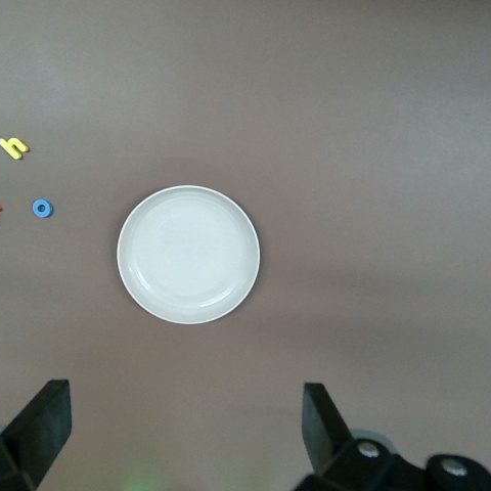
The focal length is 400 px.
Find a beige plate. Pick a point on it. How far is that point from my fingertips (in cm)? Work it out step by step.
Where the fingertips would meet: pixel (190, 391), depth ≈ 16.4 cm
Beige plate: pixel (187, 253), depth ≈ 56.9 cm
Forward = object depth - fingertip depth = 56.9 - 16.4 = 40.5 cm
Right of the fingertips ≈ -3.0 cm
Down from the fingertips ≈ -5.1 cm
Total distance = √(forward² + right² + down²) = √(40.5² + (-3.0)² + (-5.1)²) = 40.9 cm
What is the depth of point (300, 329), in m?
0.599
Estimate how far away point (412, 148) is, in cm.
54.3
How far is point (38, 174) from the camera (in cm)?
55.4
